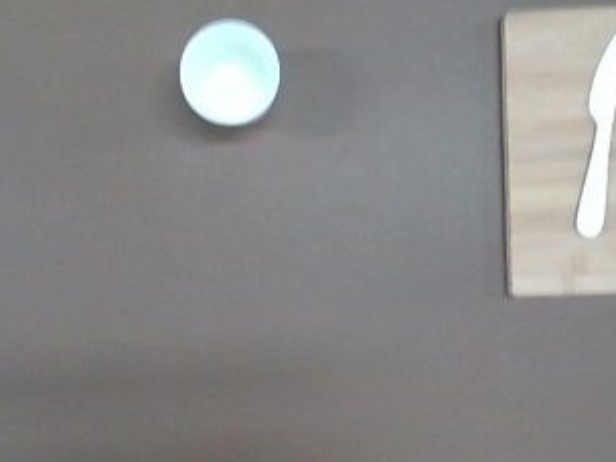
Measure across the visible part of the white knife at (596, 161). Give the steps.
True size ≈ 16.8 cm
Edge pixels: (586, 236), (614, 33)
Size in pixels = √((614 - 586)² + (236 - 33)²) = 205 px
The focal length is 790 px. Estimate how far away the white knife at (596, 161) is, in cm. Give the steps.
Distance = focal length × true size / size in pixels = 790 × 16.8 / 205 = 64.7 cm
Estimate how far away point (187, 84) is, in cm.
60.0
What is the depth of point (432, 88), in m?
0.67
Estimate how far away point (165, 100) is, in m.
0.68
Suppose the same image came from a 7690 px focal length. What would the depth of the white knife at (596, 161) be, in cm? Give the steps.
Distance = focal length × true size / size in pixels = 7690 × 16.8 / 205 = 630.2 cm
